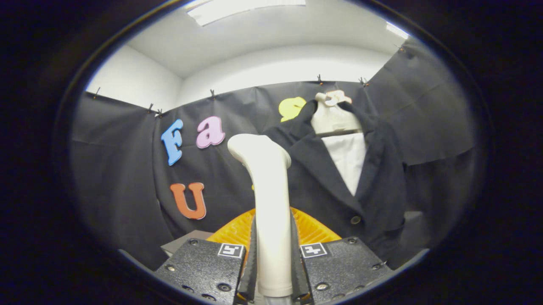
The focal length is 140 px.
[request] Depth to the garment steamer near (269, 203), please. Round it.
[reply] ~10 centimeters
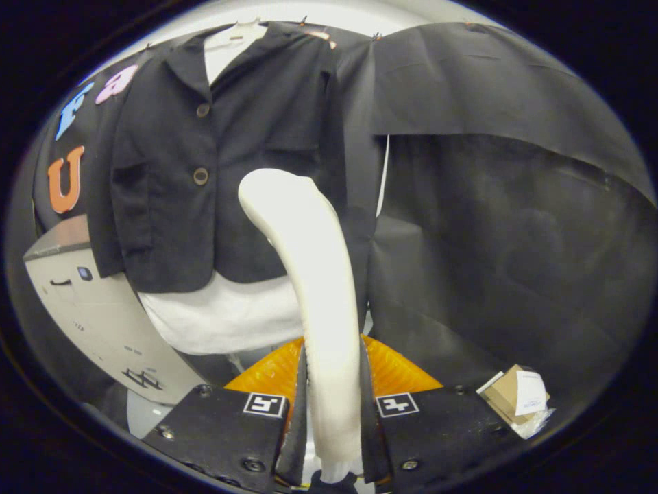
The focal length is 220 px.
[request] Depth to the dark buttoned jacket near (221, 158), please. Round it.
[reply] ~29 centimeters
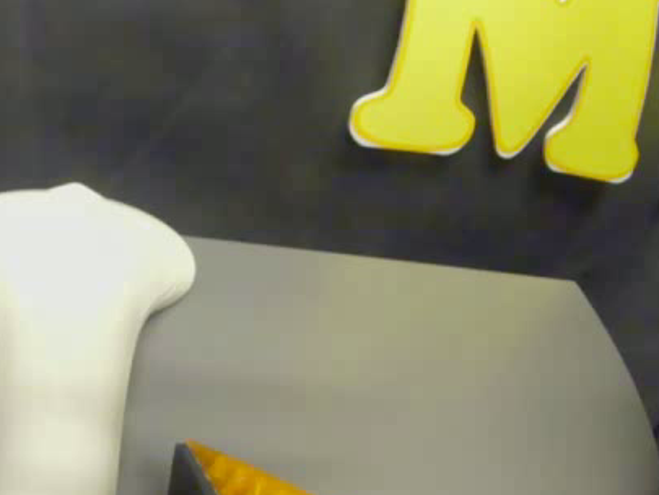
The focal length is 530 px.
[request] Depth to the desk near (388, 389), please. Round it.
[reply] ~19 centimeters
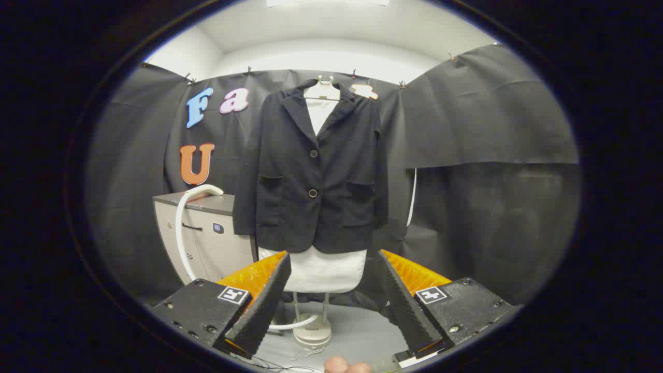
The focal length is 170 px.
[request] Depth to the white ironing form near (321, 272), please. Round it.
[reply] ~46 centimeters
